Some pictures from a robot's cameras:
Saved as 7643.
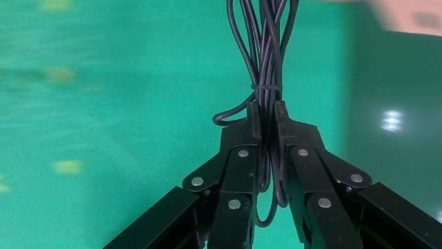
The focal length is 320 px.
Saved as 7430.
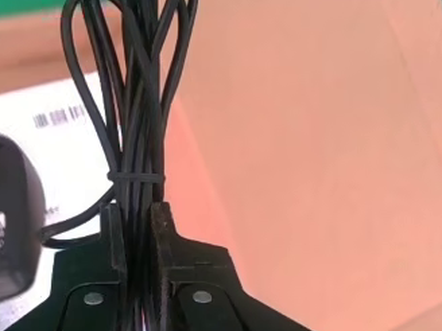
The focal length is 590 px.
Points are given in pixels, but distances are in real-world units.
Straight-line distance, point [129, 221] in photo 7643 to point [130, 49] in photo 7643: 16.3cm.
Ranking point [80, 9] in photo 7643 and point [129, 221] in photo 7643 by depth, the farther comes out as point [129, 221] in photo 7643.
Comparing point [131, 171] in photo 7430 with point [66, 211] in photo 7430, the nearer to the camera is point [131, 171] in photo 7430.
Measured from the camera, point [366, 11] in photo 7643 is 39.8cm away.
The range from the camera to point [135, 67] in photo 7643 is 29.5cm.
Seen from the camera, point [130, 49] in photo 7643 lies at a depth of 29.1cm.
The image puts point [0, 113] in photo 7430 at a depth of 33.2cm.
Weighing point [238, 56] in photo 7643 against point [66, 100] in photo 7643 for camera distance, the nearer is point [66, 100] in photo 7643.
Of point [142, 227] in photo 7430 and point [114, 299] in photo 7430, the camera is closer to point [114, 299] in photo 7430.
